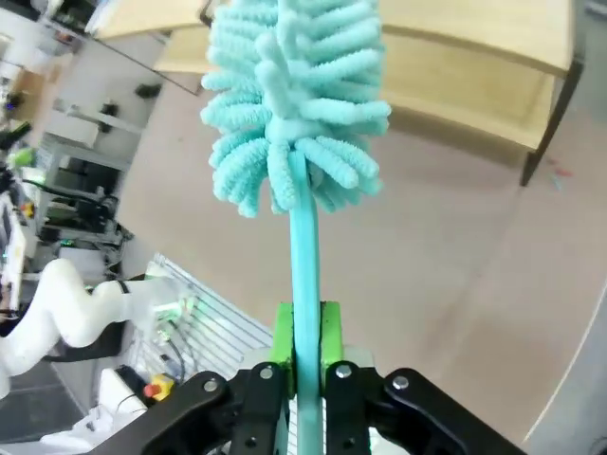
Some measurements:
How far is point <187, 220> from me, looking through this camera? 81.1cm
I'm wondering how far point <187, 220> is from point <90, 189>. 194.3cm
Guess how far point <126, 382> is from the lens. 97.9cm
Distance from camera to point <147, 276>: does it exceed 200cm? nope
